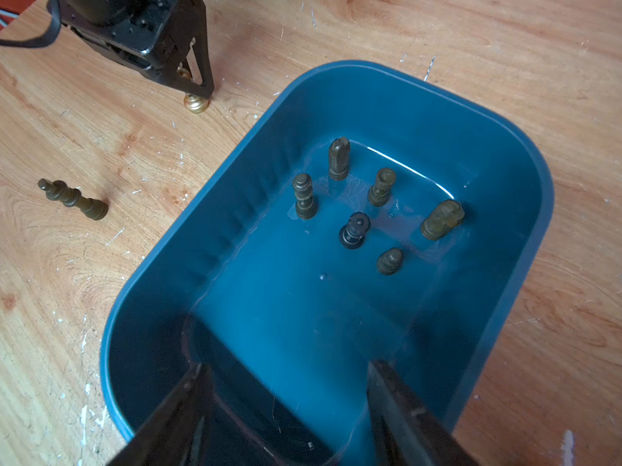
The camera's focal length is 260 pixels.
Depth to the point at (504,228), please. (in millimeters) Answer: Somewhere near 168 mm.
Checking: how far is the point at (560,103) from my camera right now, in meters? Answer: Approximately 0.239 m.
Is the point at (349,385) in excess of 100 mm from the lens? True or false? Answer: true
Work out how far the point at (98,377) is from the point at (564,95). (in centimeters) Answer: About 44.0 cm.
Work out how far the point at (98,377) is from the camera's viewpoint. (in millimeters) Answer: 191 mm.
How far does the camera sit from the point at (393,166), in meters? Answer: Its depth is about 0.226 m.
